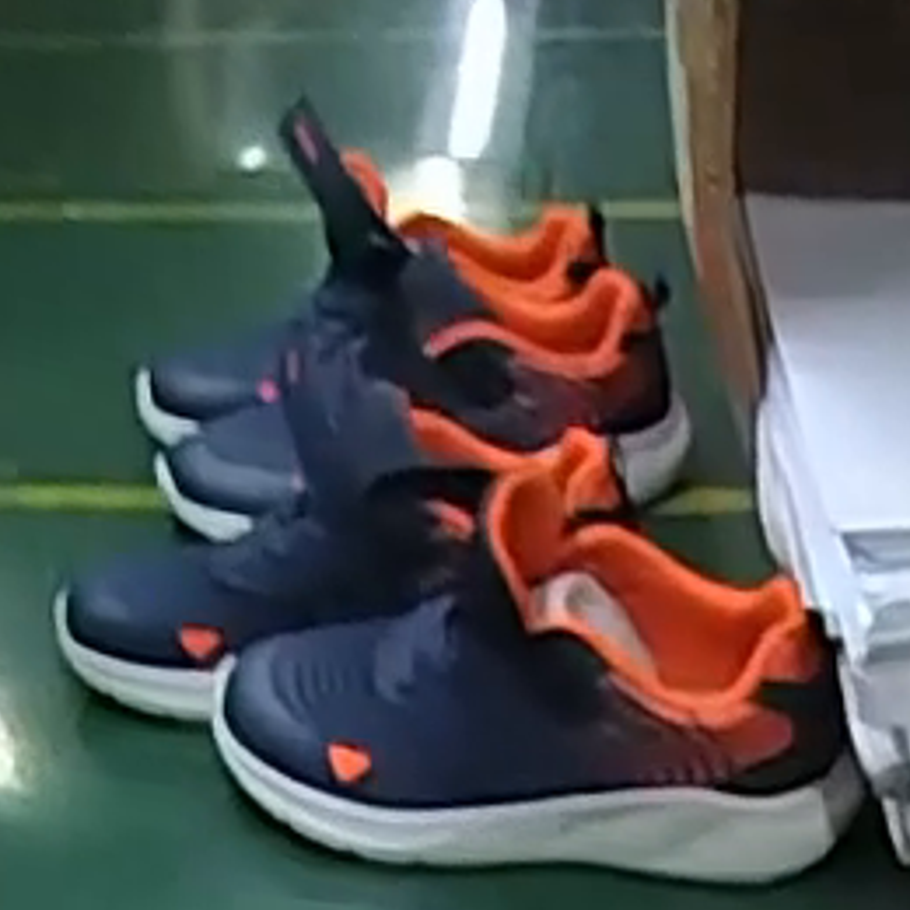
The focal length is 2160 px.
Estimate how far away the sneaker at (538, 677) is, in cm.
75.3
